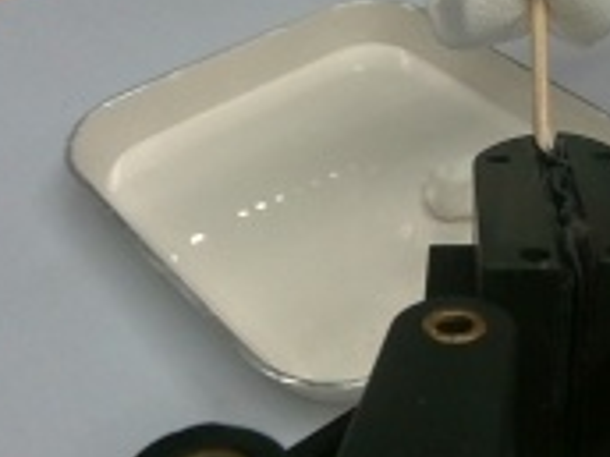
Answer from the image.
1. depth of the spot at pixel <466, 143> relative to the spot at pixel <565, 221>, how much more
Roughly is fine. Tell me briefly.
About 19 centimeters.
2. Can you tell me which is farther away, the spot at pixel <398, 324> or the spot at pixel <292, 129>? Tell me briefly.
The spot at pixel <292, 129>, I'd say.
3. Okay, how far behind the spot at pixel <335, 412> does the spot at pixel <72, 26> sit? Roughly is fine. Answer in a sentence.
The gap is 14 centimeters.
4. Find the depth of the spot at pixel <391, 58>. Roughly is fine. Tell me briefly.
About 32 centimeters.
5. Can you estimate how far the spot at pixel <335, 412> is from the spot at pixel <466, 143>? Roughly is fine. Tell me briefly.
Best guess: 12 centimeters.
